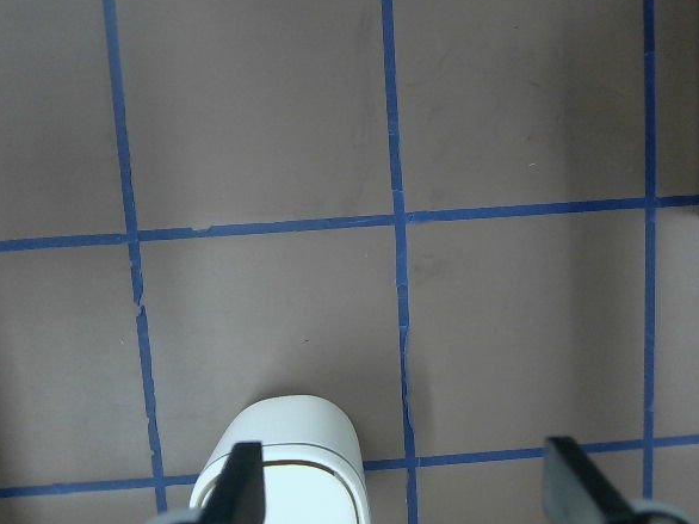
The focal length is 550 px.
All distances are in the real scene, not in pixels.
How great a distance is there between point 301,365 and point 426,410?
5.06 inches

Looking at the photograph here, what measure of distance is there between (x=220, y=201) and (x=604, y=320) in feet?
1.24

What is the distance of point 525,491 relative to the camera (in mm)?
545

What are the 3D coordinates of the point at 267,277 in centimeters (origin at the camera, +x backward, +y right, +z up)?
(-51.3, -7.6, -1.4)

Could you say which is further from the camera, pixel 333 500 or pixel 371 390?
pixel 371 390

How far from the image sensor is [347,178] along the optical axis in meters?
0.50

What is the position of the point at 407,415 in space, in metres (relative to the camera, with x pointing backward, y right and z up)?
(-0.534, 0.056, -0.149)

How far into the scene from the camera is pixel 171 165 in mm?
495

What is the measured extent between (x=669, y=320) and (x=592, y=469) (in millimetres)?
469

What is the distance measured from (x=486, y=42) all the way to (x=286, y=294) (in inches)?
11.41

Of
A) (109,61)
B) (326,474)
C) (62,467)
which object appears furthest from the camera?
(62,467)

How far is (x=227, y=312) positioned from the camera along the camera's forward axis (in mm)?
517

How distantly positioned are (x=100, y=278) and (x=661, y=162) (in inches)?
20.76

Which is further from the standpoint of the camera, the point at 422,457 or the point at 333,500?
the point at 422,457

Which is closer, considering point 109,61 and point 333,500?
point 333,500

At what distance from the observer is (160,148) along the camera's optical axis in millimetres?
492

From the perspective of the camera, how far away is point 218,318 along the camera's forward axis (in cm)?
51.8

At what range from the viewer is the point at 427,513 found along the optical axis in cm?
54.8

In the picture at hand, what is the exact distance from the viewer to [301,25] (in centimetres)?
48.0

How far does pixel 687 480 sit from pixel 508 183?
1.163ft

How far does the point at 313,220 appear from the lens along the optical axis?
19.90 inches

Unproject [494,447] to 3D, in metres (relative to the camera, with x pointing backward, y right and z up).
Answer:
(-0.539, 0.142, -0.181)

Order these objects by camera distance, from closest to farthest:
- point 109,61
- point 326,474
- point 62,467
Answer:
point 326,474
point 109,61
point 62,467
